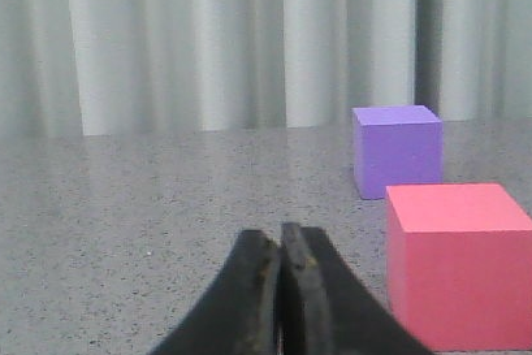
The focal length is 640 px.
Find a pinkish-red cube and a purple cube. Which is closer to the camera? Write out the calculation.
Pinkish-red cube: pixel (463, 245), depth ≈ 28.7 cm
Purple cube: pixel (397, 141), depth ≈ 48.2 cm
Comparison: 28.7 < 48.2
Closer: pinkish-red cube
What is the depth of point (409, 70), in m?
0.722
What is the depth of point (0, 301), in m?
0.367
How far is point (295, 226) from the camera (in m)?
0.123
